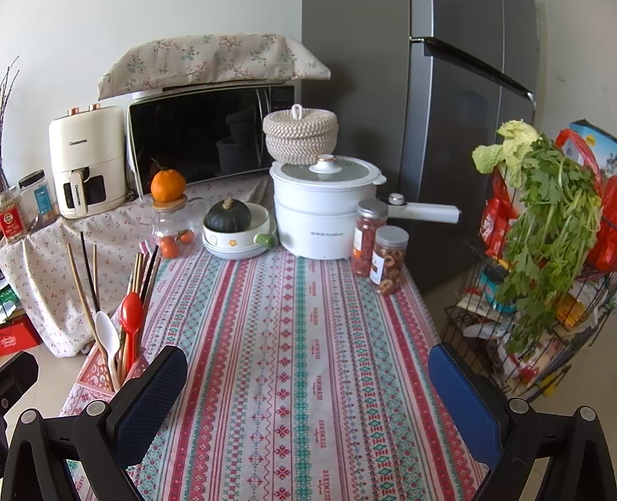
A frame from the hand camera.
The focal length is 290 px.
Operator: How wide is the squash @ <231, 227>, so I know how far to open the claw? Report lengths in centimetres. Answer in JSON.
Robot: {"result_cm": 10.6}
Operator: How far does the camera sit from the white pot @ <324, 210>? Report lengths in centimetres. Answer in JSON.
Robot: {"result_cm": 53.9}
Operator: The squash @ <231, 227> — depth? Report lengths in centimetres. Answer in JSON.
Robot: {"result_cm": 58.7}
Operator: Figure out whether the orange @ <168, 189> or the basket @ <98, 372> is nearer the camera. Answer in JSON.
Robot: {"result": "basket"}
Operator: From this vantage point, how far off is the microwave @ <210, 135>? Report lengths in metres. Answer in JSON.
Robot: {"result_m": 0.666}
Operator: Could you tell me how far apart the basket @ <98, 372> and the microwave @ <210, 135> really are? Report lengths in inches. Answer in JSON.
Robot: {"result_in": 24.2}
